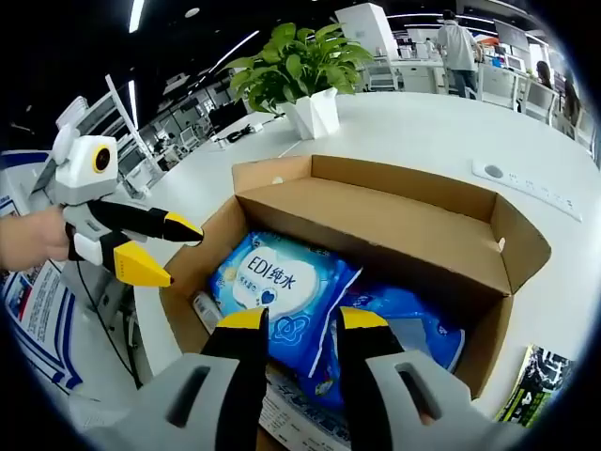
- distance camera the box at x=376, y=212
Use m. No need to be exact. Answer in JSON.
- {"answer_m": 0.18}
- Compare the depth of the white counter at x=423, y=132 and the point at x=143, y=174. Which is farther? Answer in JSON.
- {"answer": "point at x=143, y=174"}
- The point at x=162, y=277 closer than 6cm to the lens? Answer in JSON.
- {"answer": false}
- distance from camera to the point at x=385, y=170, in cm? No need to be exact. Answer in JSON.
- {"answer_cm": 25}
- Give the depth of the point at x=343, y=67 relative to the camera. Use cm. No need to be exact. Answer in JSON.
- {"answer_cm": 39}
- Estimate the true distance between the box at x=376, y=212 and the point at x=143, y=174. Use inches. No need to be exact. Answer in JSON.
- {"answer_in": 89}
